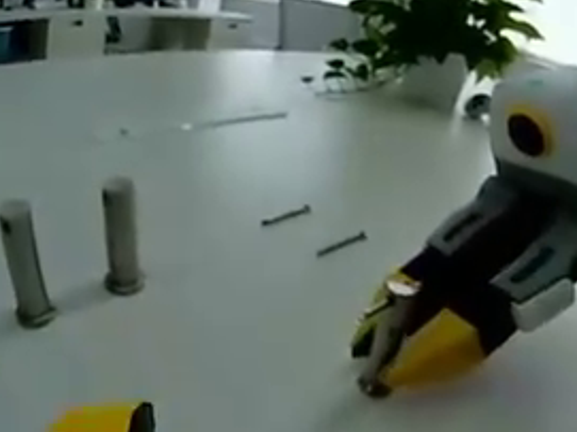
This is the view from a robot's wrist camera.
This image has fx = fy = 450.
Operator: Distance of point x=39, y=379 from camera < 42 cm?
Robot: yes
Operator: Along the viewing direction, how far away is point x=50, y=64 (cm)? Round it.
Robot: 84 cm
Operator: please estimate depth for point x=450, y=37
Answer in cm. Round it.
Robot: 83 cm
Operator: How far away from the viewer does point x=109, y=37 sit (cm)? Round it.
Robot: 392 cm
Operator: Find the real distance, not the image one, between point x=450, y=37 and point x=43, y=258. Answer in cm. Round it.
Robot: 84 cm
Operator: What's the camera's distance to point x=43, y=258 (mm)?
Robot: 272 mm
